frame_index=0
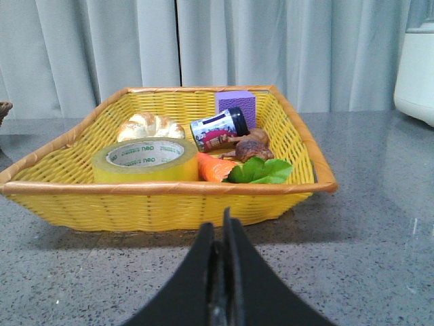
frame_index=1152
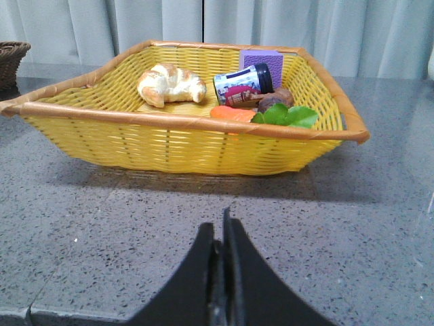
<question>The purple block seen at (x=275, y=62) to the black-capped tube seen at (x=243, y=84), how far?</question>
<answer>7.8 cm</answer>
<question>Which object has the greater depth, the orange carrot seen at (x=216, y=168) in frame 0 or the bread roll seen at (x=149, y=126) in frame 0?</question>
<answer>The bread roll</answer>
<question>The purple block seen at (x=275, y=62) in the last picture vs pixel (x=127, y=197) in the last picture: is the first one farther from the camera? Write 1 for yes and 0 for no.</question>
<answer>1</answer>
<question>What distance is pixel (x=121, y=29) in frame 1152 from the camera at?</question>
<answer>72.2 cm</answer>
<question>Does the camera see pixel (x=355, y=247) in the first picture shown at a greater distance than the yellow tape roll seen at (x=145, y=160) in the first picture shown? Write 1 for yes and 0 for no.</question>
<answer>0</answer>
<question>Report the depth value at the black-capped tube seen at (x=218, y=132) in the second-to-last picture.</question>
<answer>47.4 cm</answer>
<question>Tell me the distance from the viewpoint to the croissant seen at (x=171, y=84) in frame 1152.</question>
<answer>47.8 cm</answer>
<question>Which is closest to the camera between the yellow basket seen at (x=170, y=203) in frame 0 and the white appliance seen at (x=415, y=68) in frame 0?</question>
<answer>The yellow basket</answer>
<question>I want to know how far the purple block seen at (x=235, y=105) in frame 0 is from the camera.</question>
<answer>52.3 cm</answer>
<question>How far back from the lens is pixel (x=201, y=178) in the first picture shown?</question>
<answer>38.4 cm</answer>
